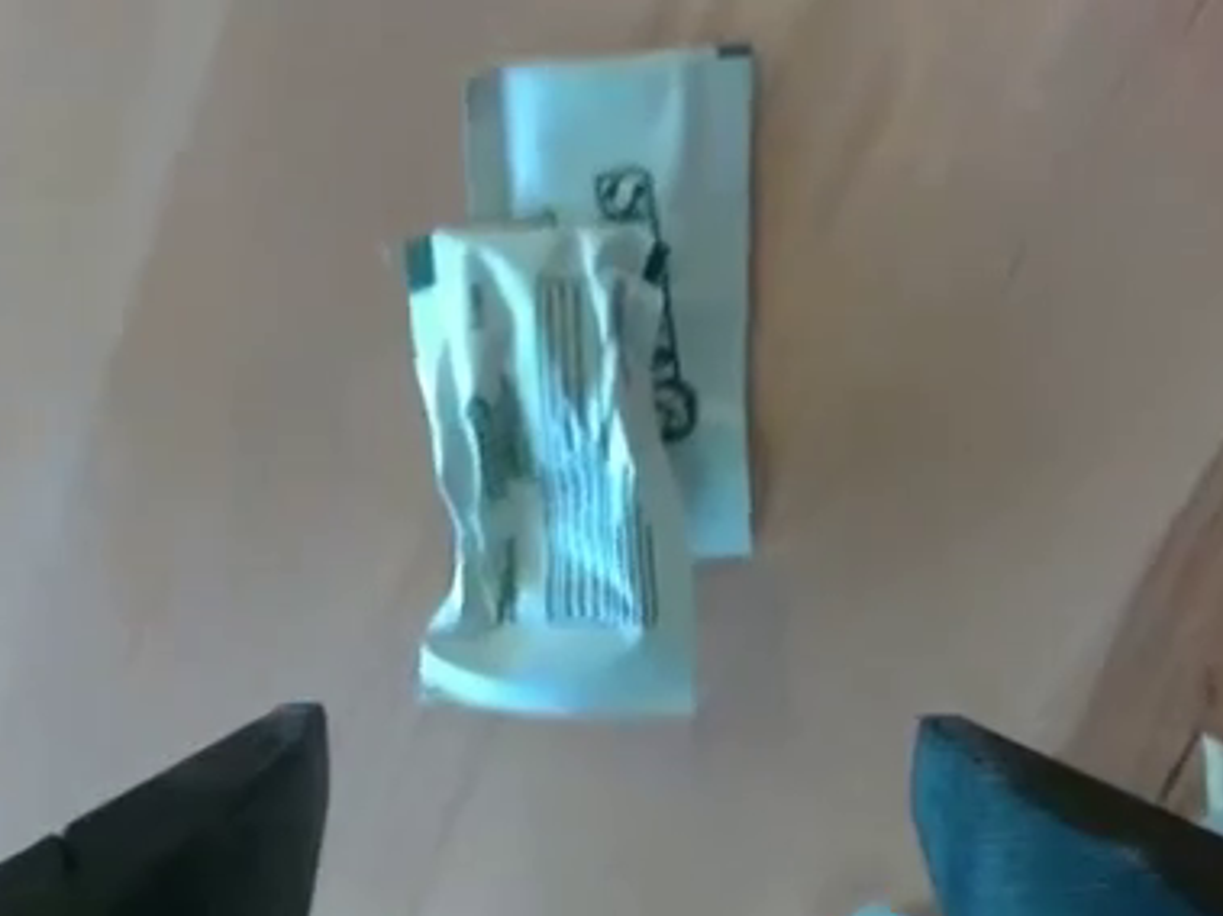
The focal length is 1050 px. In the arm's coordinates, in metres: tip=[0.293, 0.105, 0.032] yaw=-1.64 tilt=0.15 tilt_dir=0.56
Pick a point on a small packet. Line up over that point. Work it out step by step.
Small packet: pixel (559, 630)
Going straight down, the gripper lands at: (640, 686)
Offset right in the image ~ -0.011 m
Offset up in the image ~ 0.007 m
Image right, in the arm's axes = (cos(yaw), sin(yaw)) = (cos(-1.64), sin(-1.64)) = (-0.069, -0.998)
Image up, in the arm's axes = (-sin(yaw), cos(yaw)) = (0.998, -0.069)
Move = offset right * image right + offset up * image up = -0.011 * (-0.069, -0.998) + 0.007 * (0.998, -0.069) = (0.008, 0.010) m
New position = tip + move = (0.293, 0.105) + (0.008, 0.010) = (0.301, 0.115) m
Length of the move = sqrt(0.008**2 + 0.010**2) = 0.013 m
Lined up already (within 0.02 m)? 0.013 < 0.02, so yes
